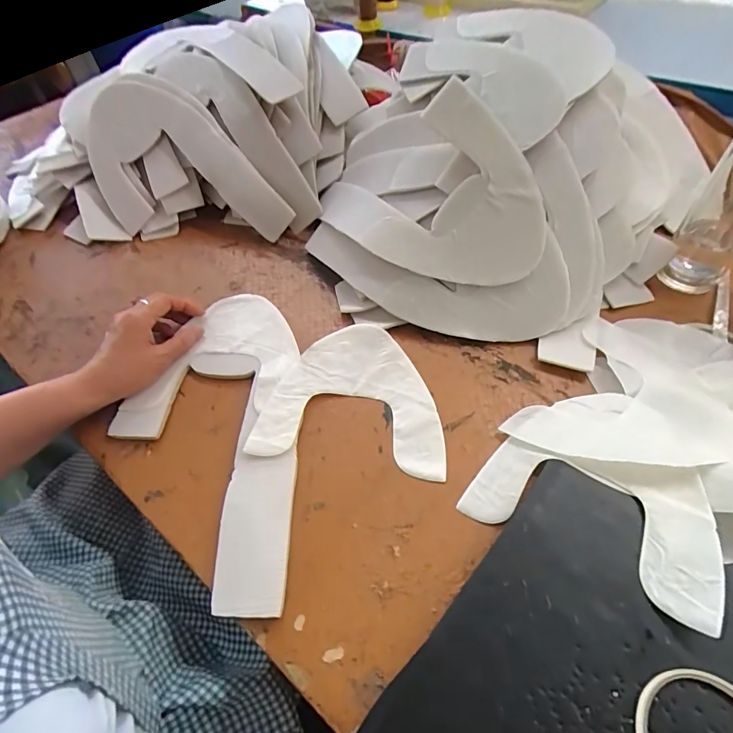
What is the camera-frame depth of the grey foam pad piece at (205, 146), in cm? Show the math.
Opposite edges: (118, 79), (271, 242)
True size parallel to the image plane ≈ 31.6 cm
Apparent size = √((271 - 118)² + (242 - 79)²) = 224 px
Focal length ≈ 430 px
Depth = focal length × true size / apparent size = 430 × 31.6 / 224 = 60.7 cm
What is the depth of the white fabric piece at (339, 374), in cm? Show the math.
Opposite edges: (243, 447), (446, 447)
True size parallel to the image plane ≈ 21.1 cm
Apparent size = 446 - 243 = 203 px
Depth = focal length × true size / apparent size = 430 × 21.1 / 203 = 44.7 cm
